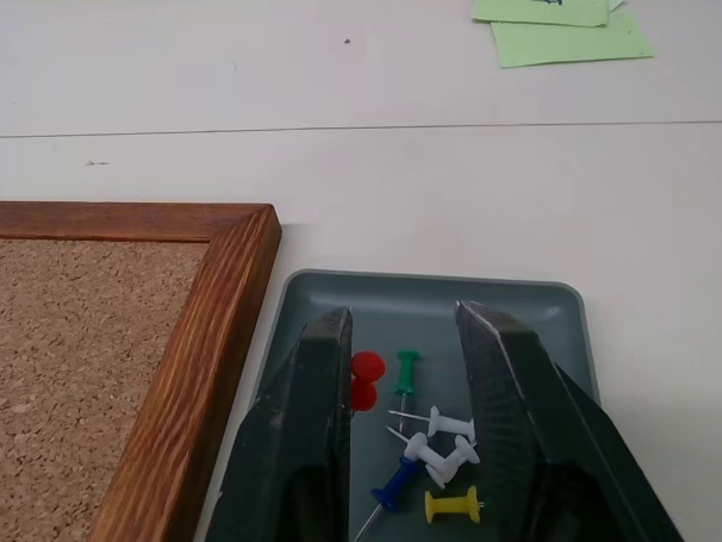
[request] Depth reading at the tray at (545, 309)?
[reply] 152 mm
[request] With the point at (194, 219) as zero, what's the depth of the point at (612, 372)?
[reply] -32 mm
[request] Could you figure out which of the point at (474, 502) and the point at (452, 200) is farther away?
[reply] the point at (452, 200)
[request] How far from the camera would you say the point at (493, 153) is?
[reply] 213 mm
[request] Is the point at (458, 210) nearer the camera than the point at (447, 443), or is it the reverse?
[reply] the point at (447, 443)
